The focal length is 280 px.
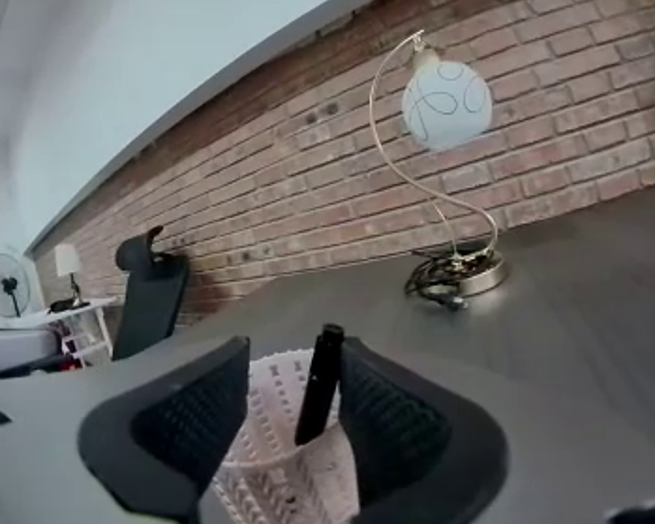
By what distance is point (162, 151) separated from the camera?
3.447 ft

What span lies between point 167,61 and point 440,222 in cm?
106.3

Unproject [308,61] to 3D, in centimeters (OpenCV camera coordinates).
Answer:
(-4.5, -59.0, 70.1)

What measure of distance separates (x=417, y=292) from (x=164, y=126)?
1.069 meters

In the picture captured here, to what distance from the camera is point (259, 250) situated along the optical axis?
95.2 cm

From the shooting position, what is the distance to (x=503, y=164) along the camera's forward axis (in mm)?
597

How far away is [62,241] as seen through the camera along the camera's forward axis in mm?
1913

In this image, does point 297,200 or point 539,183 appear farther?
point 297,200

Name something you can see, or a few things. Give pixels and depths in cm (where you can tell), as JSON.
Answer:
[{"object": "pen holder", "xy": [286, 487]}, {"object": "black marker", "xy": [318, 384], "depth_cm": 11.1}]

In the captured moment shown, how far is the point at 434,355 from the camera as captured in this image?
12.08 inches

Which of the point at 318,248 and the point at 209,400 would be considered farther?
the point at 318,248

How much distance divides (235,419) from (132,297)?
1287mm

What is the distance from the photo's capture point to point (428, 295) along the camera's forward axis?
1.352 feet

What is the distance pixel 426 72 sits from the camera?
334mm

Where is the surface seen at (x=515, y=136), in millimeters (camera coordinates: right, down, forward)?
(452, -274, 568)

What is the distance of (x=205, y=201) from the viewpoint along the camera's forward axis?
3.305 feet

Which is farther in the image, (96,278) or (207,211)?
(96,278)

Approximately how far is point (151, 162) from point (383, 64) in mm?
1091
